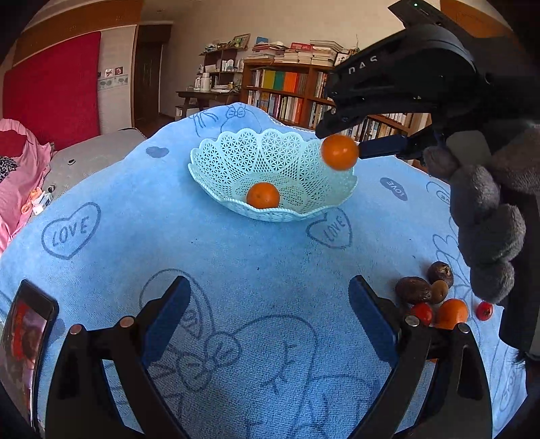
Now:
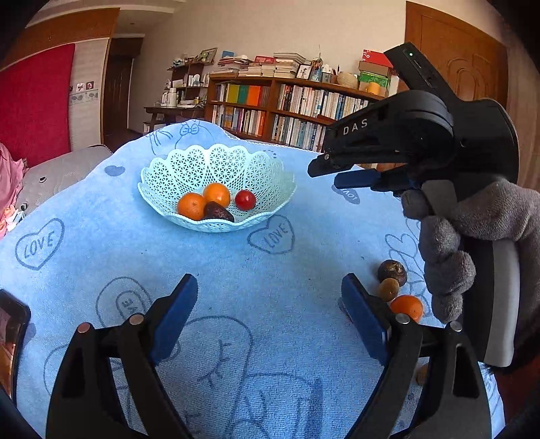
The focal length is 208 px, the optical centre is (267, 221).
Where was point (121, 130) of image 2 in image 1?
[153, 114]
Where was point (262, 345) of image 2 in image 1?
[327, 346]
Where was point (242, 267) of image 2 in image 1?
[303, 261]
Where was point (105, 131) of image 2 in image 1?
[136, 115]
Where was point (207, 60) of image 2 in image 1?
[241, 46]
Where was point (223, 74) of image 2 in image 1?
[258, 60]
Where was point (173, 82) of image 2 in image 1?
[205, 67]
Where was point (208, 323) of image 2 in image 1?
[271, 323]
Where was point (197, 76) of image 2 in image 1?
[231, 61]
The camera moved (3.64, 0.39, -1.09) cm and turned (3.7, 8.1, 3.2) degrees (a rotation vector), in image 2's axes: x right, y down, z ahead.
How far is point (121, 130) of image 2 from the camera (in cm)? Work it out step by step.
Same point in image 1: (153, 114)
Lens distortion: too large to triangulate
Estimated depth ≈ 371.1 cm
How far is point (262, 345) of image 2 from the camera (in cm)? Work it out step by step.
Same point in image 1: (327, 346)
Lens distortion: too large to triangulate
Estimated depth ≈ 14.6 cm
